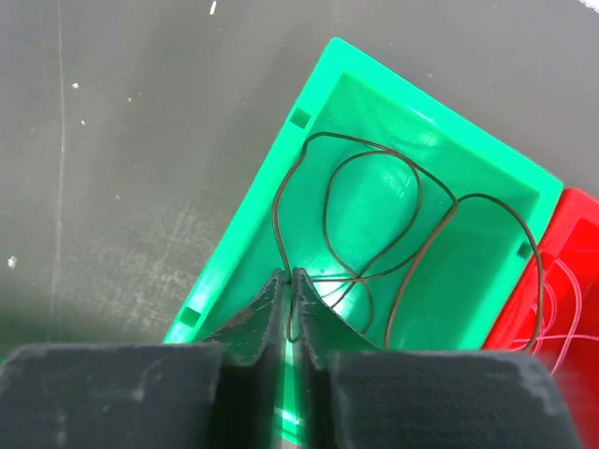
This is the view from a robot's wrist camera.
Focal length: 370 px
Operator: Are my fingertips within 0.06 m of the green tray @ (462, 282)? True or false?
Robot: false
